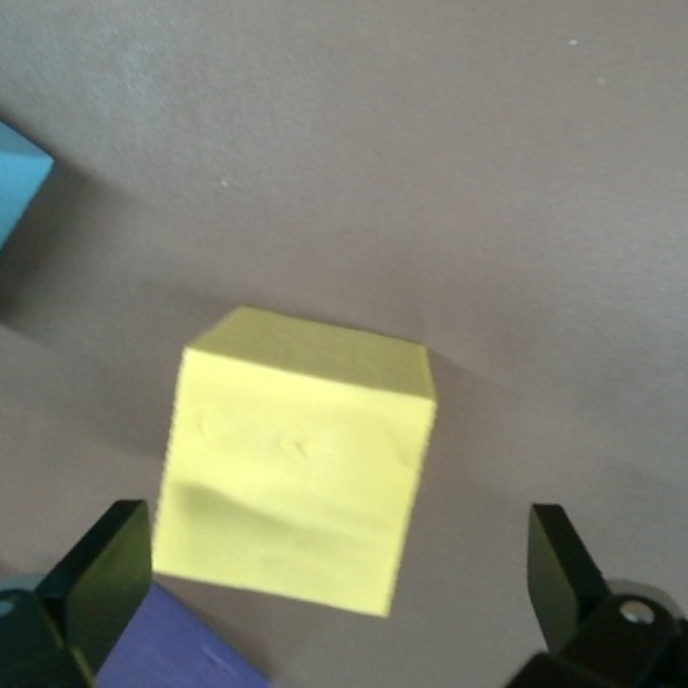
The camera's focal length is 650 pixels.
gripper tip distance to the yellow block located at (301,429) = 3.1 centimetres
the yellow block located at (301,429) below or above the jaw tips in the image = above
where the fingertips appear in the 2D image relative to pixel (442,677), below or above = above
